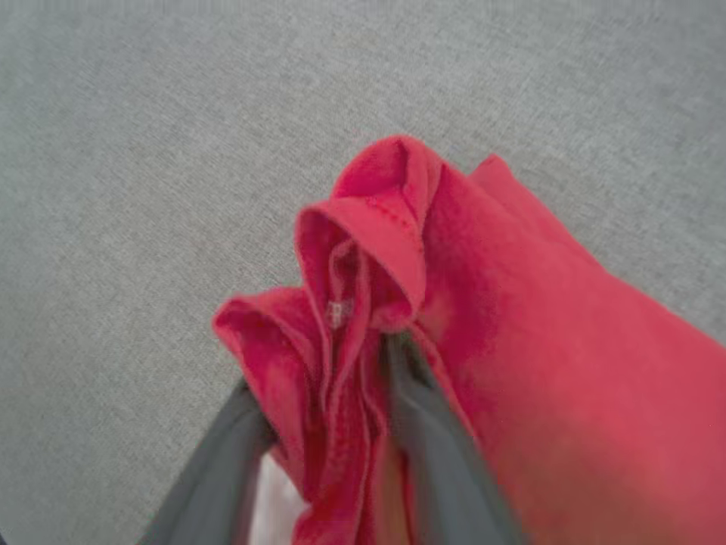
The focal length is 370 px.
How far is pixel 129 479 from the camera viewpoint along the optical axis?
13.4cm

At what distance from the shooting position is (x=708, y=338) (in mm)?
113

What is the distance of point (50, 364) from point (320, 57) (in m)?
0.179

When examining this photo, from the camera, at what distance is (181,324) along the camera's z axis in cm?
13.8

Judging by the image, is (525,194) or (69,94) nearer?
(525,194)

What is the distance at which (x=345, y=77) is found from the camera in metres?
0.156

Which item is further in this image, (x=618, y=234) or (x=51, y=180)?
(x=51, y=180)

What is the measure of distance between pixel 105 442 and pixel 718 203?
237mm

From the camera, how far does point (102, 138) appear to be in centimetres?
16.4

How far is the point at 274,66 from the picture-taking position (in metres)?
0.162

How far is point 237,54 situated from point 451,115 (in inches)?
4.05

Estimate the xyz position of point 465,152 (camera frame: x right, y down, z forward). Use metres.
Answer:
(0.037, -0.044, 0.141)

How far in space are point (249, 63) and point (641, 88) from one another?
0.157 m

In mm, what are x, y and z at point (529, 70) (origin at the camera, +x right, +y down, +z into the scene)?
(64, -78, 148)

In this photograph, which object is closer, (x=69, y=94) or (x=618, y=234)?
(x=618, y=234)

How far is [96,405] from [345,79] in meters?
0.170

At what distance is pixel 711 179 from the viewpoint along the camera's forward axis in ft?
0.430

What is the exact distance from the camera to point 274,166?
0.148 meters

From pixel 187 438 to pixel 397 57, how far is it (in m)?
0.172

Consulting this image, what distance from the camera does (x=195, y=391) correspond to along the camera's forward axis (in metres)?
0.133

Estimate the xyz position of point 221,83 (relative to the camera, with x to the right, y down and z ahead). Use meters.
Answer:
(-0.064, -0.086, 0.162)
